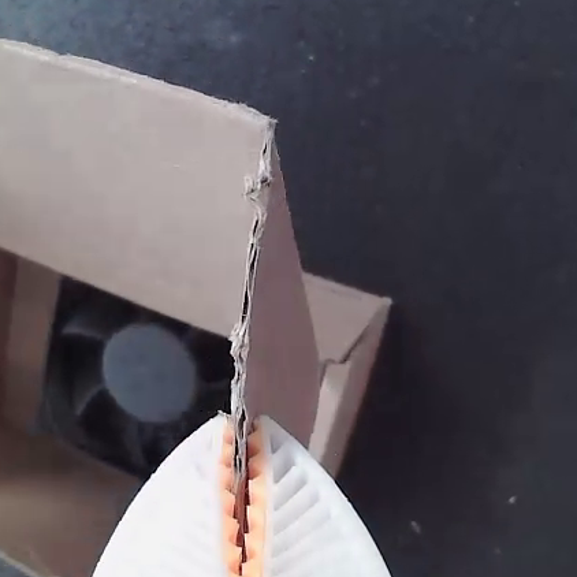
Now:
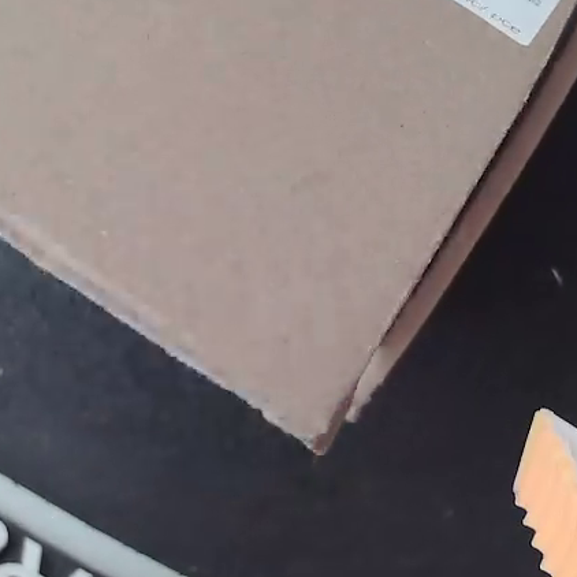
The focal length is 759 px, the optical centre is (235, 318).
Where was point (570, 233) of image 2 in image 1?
[418, 494]
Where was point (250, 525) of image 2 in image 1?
out of view
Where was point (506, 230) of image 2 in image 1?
[364, 499]
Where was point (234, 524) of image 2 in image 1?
out of view
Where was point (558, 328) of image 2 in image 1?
[419, 563]
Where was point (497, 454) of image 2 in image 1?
out of view
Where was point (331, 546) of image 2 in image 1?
out of view
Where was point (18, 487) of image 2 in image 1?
out of view
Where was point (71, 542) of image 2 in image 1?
out of view
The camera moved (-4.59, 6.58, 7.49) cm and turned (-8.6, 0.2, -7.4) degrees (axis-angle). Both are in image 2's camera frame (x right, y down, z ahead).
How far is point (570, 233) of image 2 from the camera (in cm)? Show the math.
In image 1: (418, 494)
Lens distortion: too large to triangulate
Depth ≈ 23.1 cm
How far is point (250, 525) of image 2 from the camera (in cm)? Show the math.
In image 1: out of view, so can't triangulate
Depth ≈ 32.0 cm
